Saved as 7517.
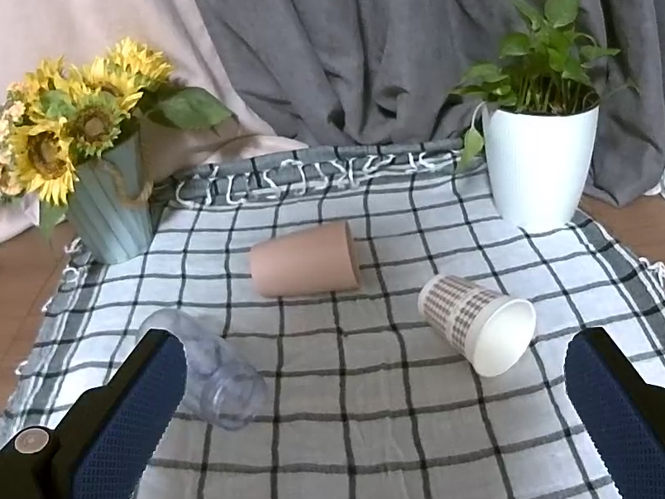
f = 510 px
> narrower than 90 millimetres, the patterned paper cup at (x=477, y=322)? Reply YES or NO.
YES
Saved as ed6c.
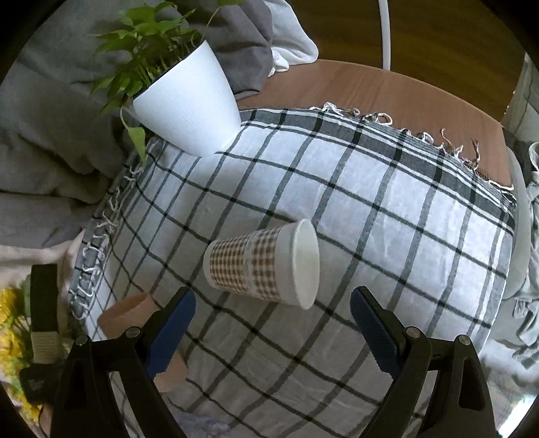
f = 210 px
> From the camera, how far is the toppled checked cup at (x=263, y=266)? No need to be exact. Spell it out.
one hundred fifty millimetres
